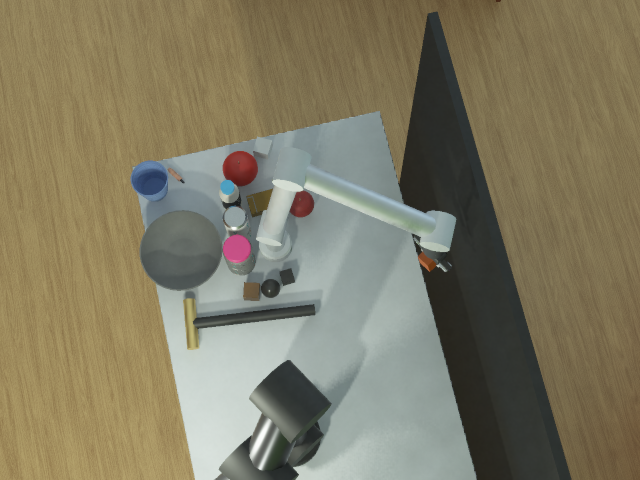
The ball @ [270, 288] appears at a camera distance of 2.5 m.
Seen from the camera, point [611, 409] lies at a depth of 3.2 m.
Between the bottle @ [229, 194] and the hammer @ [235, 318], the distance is 0.3 m.
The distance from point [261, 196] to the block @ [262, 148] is 0.1 m.
